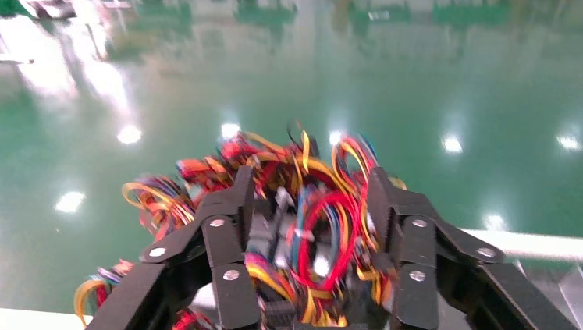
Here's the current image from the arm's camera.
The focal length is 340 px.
In this picture, how far from the camera is the spot at pixel 56,113? Tell me briefly.
I'd say 2.59 m.
Locate the floor with one point. If it isn't there, say unknown.
424,72
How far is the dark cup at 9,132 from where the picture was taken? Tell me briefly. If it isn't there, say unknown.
unknown
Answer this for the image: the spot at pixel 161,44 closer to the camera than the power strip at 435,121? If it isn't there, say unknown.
unknown
